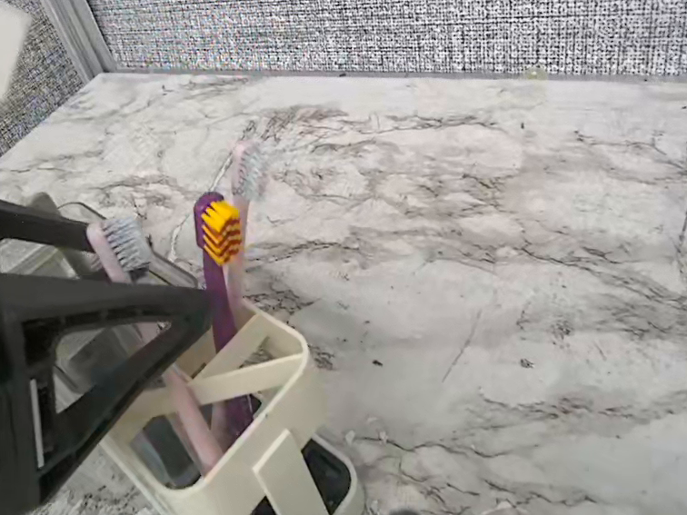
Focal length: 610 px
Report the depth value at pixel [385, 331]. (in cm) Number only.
42.0
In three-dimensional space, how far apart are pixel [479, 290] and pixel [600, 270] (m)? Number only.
0.076
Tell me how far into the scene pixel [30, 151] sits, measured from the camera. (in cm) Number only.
76.1
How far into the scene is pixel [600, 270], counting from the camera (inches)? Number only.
16.3
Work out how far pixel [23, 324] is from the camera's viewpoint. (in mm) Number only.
168
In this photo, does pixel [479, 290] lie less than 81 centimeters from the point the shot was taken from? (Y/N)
Y.
